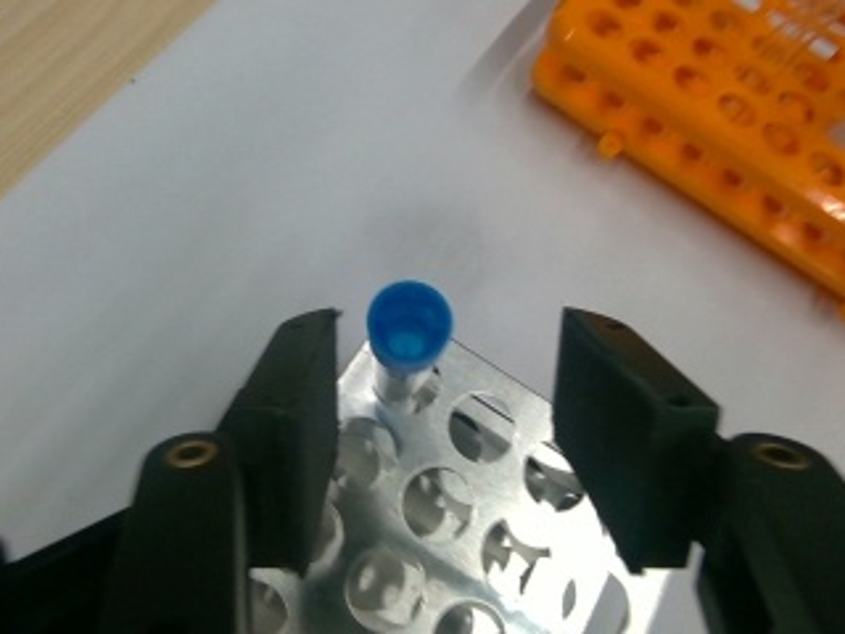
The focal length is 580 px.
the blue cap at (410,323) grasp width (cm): 1.6
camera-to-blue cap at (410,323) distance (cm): 10.9
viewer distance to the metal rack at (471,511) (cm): 14.5
